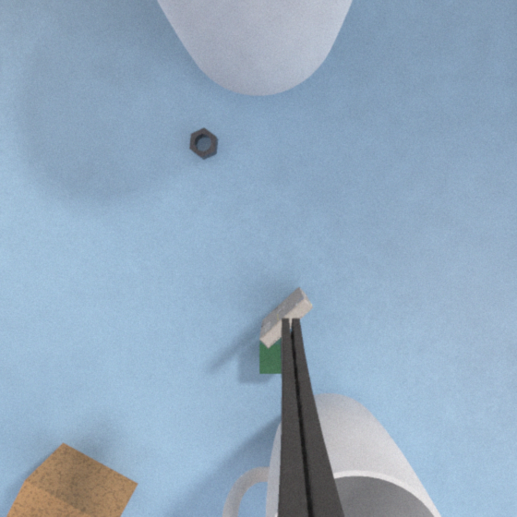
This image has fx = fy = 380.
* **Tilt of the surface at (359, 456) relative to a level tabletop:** 90 degrees
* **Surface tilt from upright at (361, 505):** 6 degrees
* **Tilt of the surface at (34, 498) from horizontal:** 0 degrees
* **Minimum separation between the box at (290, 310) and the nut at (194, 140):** 121 mm
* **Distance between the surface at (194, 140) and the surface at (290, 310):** 145 mm
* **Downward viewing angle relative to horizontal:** 85 degrees
